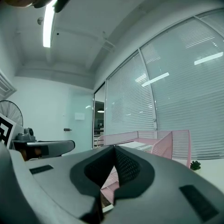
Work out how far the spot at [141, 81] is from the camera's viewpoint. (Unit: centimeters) 85.4 centimeters.
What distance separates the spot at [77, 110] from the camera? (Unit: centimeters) 209.1 centimeters.
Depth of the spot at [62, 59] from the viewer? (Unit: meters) 1.840 meters.
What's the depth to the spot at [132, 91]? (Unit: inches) 38.7 inches.
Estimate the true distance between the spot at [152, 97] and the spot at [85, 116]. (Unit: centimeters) 200.5 centimeters.
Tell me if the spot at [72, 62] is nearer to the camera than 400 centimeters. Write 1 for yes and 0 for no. 1
